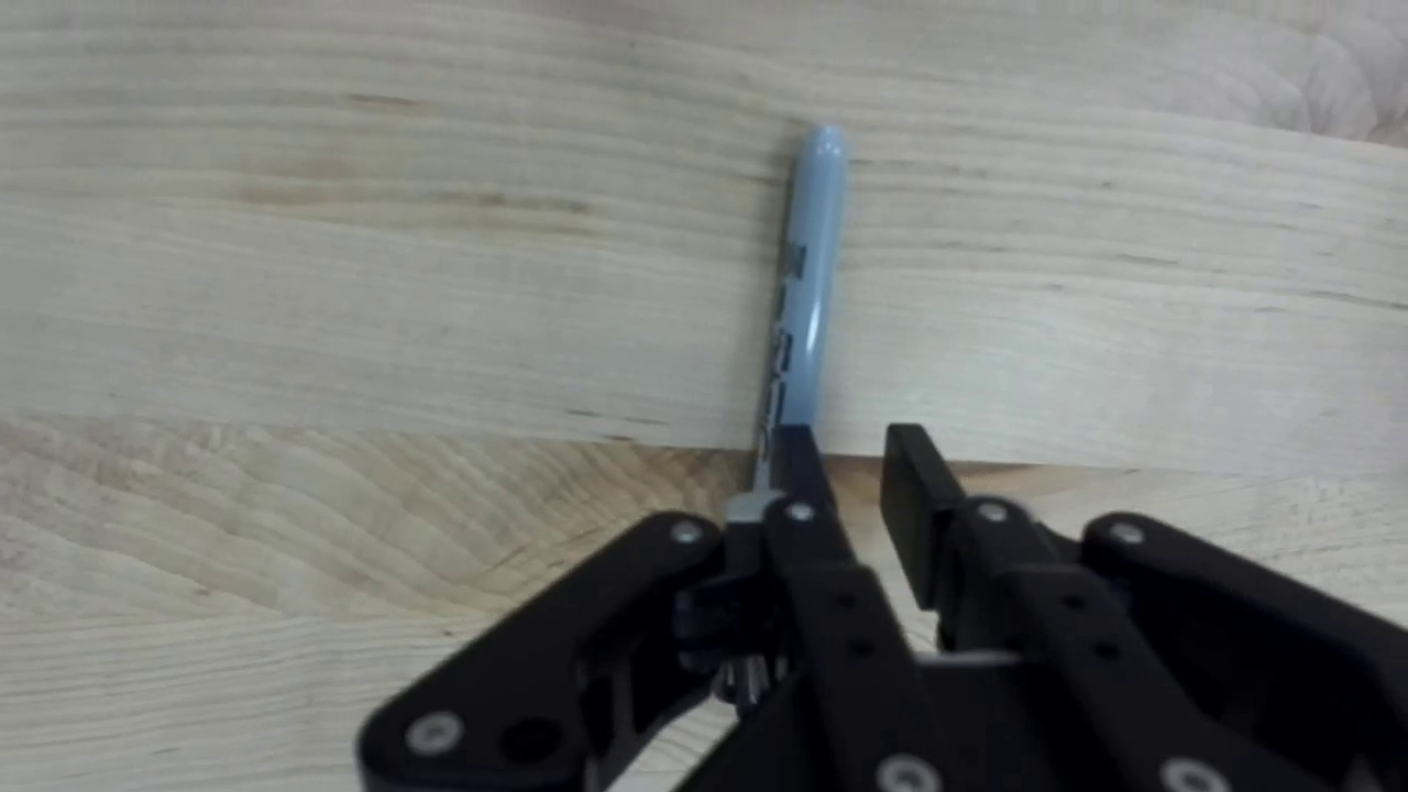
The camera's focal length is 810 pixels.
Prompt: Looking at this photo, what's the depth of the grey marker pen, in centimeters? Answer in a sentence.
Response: The depth is 16.7 cm.

